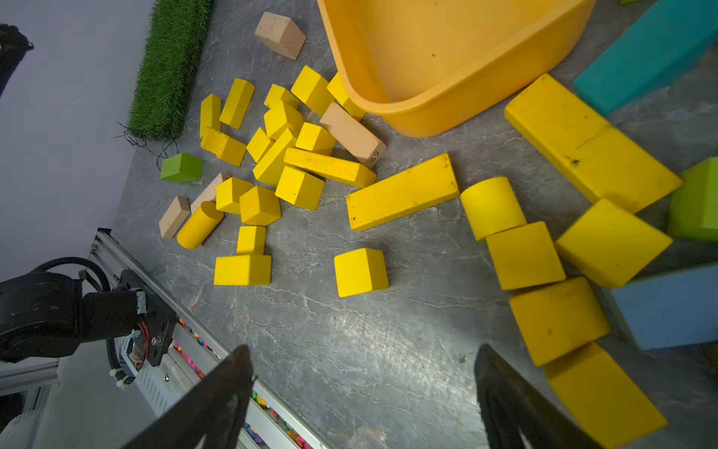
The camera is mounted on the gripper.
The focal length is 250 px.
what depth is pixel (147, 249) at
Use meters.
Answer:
0.432
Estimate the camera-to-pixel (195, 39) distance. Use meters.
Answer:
0.439
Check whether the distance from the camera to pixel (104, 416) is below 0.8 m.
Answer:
yes
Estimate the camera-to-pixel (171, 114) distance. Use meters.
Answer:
0.425
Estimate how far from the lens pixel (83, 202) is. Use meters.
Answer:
0.536
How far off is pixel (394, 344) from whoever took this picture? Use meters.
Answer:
0.194
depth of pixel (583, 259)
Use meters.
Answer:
0.125
